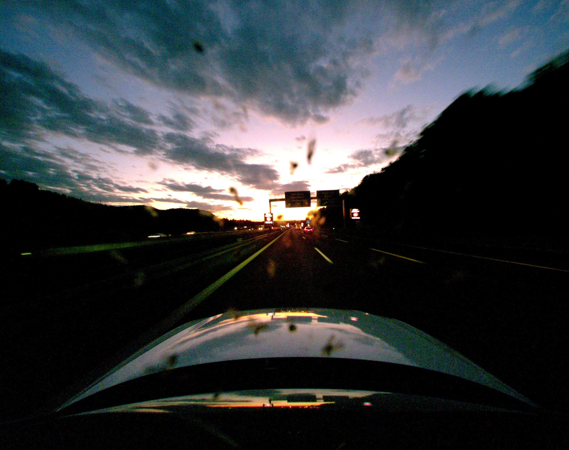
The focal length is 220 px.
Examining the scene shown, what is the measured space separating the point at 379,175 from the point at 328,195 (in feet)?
34.9

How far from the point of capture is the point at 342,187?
1805 inches

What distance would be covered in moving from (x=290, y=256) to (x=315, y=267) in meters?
3.01

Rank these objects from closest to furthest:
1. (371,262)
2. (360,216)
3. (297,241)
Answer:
(371,262)
(297,241)
(360,216)

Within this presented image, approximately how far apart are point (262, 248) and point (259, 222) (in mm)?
27323

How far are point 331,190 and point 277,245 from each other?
3116cm

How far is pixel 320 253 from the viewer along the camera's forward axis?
12.2m

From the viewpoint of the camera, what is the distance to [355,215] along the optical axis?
4246 centimetres

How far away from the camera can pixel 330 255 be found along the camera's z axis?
37.5ft

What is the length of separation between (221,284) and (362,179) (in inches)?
2060

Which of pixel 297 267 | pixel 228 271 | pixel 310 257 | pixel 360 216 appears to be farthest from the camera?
pixel 360 216

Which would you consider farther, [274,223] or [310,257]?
[274,223]

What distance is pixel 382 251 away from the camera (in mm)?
12463

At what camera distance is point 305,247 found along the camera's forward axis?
52.6 ft

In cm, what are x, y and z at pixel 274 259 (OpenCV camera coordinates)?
(-49, 161, 1030)

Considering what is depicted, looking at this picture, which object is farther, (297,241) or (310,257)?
(297,241)

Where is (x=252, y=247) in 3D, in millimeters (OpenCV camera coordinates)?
(-2166, 1518, 14826)

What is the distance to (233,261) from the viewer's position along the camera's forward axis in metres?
9.88

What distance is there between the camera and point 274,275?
6.85 m

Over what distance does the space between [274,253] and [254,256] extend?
5.65 ft

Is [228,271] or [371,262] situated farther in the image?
[371,262]

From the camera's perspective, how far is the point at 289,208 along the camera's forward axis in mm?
46688

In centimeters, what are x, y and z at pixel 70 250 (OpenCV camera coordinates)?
(-1815, 216, 1880)
